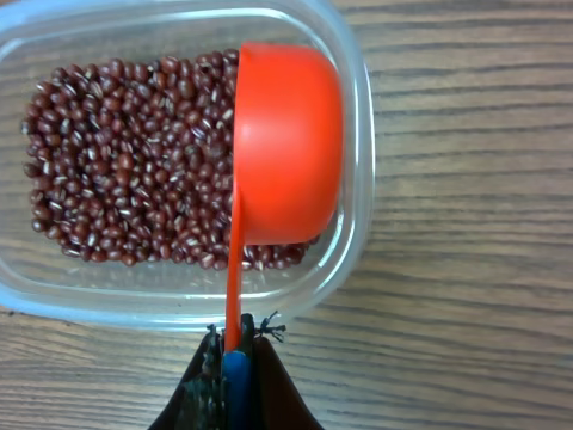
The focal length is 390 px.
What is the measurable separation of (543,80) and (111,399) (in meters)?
0.27

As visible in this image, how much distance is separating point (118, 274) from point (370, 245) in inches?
5.29

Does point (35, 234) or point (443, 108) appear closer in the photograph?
point (443, 108)

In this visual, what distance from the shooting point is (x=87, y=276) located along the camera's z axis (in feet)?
0.68

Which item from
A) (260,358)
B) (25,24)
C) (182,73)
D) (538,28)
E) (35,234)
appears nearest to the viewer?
(260,358)

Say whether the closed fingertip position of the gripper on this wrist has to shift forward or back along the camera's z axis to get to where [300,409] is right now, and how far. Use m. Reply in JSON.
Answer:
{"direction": "back", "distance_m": 0.034}

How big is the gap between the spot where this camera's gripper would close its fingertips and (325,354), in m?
0.11

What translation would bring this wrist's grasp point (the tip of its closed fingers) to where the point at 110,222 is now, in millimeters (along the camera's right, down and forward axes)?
(-71, -31, 77)

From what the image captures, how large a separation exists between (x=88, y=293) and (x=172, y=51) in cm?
13.9

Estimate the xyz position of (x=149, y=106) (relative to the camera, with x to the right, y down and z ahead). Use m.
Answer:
(-0.060, -0.048, 0.165)

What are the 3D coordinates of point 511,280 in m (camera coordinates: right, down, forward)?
(0.102, 0.030, 0.187)

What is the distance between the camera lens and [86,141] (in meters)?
0.17

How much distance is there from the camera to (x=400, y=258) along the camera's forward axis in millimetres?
192

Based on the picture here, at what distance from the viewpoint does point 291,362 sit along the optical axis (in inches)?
7.82

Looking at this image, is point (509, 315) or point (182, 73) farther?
point (509, 315)

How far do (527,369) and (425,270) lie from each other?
6.3cm

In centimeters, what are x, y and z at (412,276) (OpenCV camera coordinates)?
(5.9, 2.9, 19.2)

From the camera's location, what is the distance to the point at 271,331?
19.5 centimetres

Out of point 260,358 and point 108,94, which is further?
point 108,94

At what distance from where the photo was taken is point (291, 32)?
0.625 feet

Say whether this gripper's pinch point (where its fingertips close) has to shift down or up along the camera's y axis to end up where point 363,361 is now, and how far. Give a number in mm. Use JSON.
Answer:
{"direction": "down", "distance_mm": 37}

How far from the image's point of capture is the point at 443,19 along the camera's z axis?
0.18 m

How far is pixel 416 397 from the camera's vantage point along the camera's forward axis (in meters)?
0.19

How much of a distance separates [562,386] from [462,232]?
0.08m

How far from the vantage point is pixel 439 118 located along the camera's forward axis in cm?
18.7

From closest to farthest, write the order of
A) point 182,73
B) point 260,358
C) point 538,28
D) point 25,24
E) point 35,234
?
point 260,358 → point 25,24 → point 182,73 → point 538,28 → point 35,234

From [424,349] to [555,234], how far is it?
0.08m
